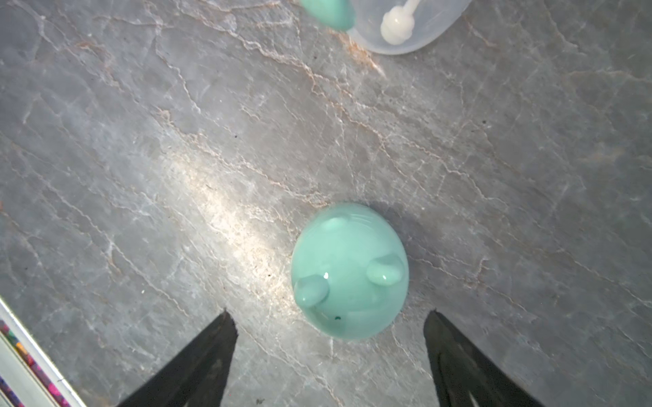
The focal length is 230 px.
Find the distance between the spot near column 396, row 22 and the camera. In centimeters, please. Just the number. 13.1
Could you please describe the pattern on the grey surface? It has a marble-like pattern of thin, pale and brownish veins.
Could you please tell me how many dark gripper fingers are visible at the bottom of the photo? Two
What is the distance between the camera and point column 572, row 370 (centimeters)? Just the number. 14.9
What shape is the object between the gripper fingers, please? Rounded, with small bumps
